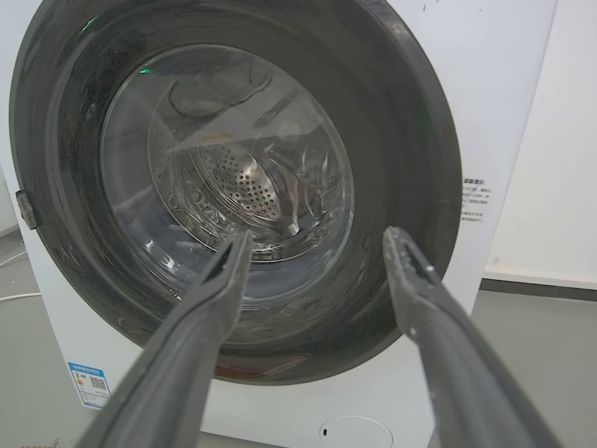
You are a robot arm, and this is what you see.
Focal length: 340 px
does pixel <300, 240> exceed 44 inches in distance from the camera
No

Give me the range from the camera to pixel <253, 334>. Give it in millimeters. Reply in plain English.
The distance from the camera to pixel <253, 334> is 423 millimeters.

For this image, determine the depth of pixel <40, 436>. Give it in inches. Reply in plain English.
The z-distance from the camera to pixel <40, 436> is 24.6 inches.

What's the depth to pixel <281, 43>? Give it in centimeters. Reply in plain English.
Pixel <281, 43> is at a depth of 29.1 centimeters.

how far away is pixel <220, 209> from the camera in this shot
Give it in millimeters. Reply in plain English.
From the viewpoint of this photo, pixel <220, 209> is 451 millimeters away.

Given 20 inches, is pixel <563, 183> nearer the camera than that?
No

